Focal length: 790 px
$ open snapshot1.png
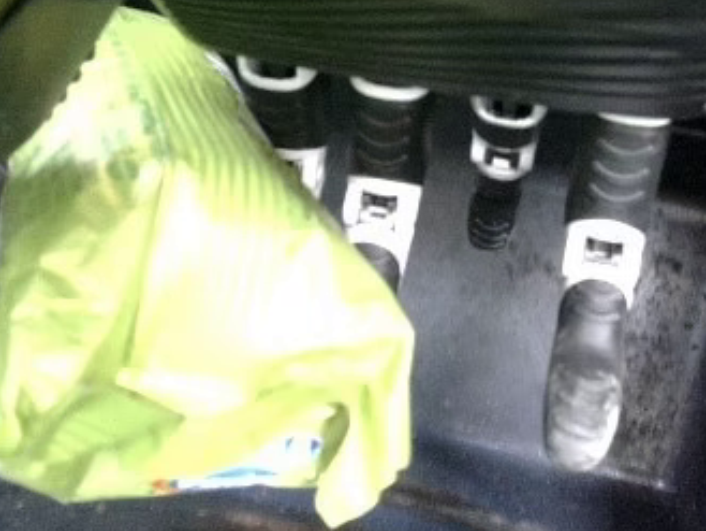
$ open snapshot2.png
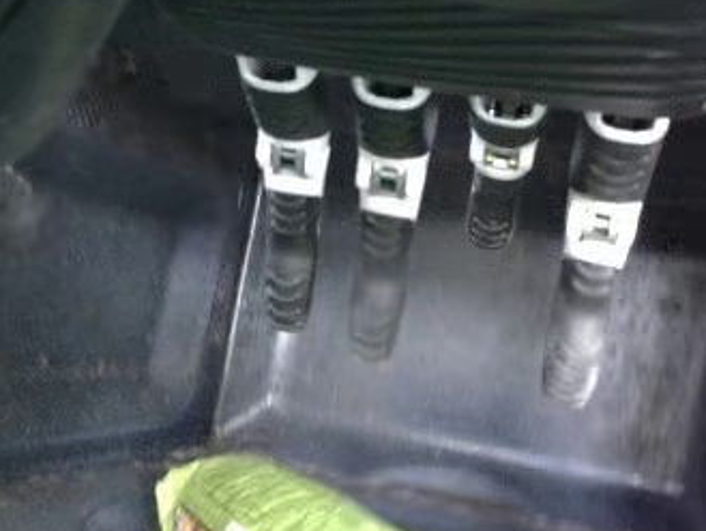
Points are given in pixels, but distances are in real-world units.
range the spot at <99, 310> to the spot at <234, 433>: 0.143 m.
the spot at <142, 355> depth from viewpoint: 0.396 m.
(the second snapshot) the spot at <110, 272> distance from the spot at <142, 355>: 0.055 m.
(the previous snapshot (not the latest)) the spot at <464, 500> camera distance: 0.345 m.
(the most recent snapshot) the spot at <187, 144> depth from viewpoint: 0.388 m.
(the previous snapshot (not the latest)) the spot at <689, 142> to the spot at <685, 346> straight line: 0.095 m.
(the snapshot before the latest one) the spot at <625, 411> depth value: 0.351 m.
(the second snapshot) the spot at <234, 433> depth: 0.470 m.
